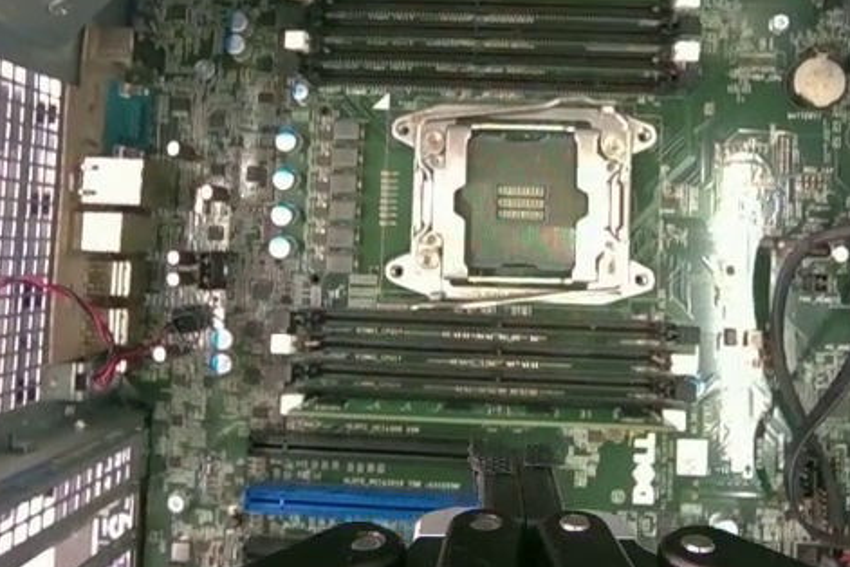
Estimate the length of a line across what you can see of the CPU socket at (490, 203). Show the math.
Real span ~ 8.4 cm
Edges: (414, 203), (628, 203)
Apparent span = 628 - 414 = 214 px
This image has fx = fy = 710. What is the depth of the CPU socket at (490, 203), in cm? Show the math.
Depth = focal length * real span / apparent span = 710 * 8.4 / 214 = 27.9 cm
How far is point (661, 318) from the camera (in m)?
0.276
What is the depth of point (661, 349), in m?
0.271
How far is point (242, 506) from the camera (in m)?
0.277
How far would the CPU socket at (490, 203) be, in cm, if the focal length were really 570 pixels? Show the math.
Depth = focal length * real span / apparent span = 570 * 8.4 / 214 = 22.4 cm
